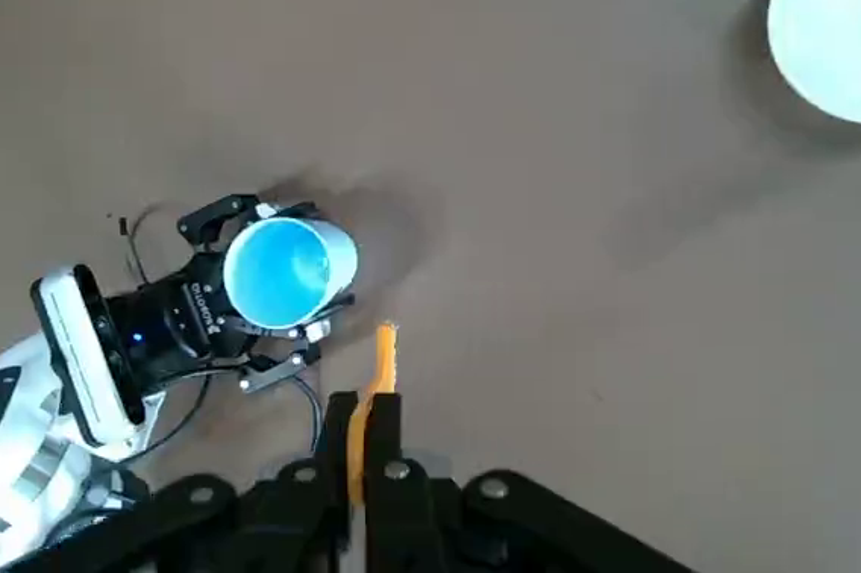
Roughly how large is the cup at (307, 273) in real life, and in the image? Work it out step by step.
True span ~ 9.0 cm
Edge pixels: (223, 273), (355, 273)
Span in the image = 355 - 223 = 132 px
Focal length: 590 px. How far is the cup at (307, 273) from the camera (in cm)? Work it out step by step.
Depth = focal length * true span / span in the image = 590 * 9.0 / 132 = 40.2 cm
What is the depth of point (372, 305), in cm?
46.6
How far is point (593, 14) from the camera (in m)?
0.391
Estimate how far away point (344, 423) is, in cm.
13.1
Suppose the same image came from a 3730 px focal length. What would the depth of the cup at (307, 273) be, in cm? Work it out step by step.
Depth = focal length * true span / span in the image = 3730 * 9.0 / 132 = 254.3 cm
